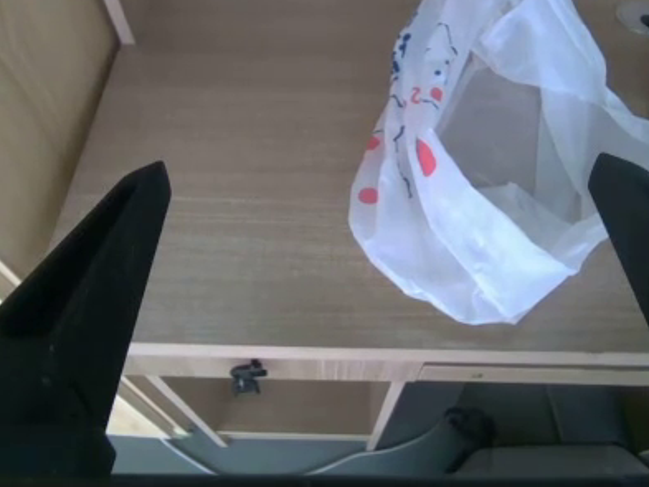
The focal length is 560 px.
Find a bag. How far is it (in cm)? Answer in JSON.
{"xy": [476, 222], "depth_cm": 36.5}
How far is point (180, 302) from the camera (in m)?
0.428
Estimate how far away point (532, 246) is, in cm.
34.7
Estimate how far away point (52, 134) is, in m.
0.488
